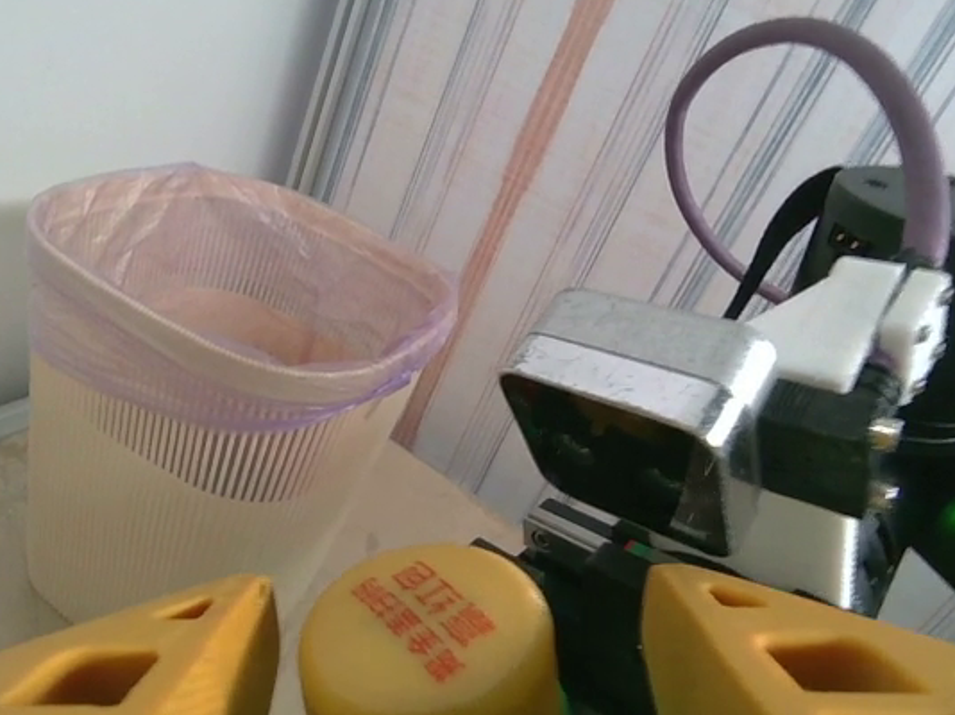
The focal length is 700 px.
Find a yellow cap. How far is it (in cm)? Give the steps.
Location: (426, 662)
Edge pixels: (299, 661), (555, 661)
Size in pixels = 555 - 299 = 256 px
Real size ≈ 2.8 cm
Depth = focal length × real size / size in pixels = 700 × 2.8 / 256 = 7.7 cm
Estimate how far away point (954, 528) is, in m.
0.209
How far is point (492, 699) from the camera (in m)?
0.072
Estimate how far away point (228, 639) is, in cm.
7.6
